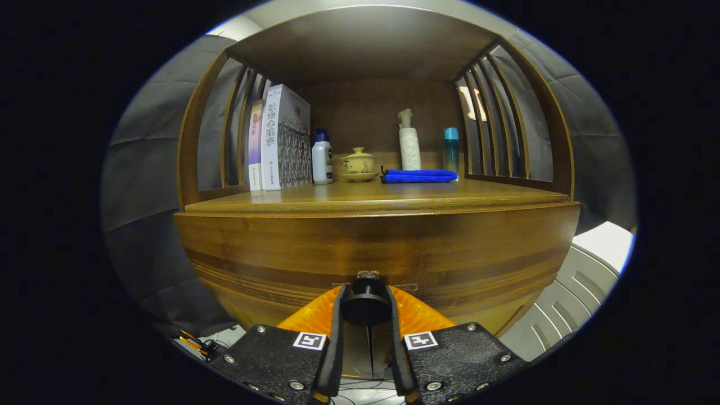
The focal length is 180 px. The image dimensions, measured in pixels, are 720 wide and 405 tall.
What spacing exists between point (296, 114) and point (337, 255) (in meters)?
0.36

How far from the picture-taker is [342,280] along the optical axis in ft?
0.54

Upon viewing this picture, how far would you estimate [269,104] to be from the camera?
265mm

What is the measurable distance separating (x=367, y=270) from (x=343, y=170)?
28.0 centimetres

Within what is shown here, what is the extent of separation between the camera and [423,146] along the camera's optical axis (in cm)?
47.7

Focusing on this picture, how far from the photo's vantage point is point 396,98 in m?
0.44

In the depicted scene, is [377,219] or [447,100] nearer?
[377,219]

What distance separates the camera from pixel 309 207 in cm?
15.9

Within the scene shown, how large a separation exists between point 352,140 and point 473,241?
442 millimetres

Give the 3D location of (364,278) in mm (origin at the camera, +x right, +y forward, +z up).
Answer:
(-1, 154, -70)

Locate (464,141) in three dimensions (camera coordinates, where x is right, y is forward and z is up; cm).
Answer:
(28.7, 44.2, 22.6)

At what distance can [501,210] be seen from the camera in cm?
14.3

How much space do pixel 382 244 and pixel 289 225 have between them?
0.09 meters

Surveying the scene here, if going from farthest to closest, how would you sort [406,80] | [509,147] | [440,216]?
[406,80]
[509,147]
[440,216]

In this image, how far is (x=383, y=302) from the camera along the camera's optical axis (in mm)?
122

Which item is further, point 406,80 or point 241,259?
point 406,80

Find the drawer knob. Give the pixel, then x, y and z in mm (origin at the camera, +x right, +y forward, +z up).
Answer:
(365, 301), at (0, 124, -80)

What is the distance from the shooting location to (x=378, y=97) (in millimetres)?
445
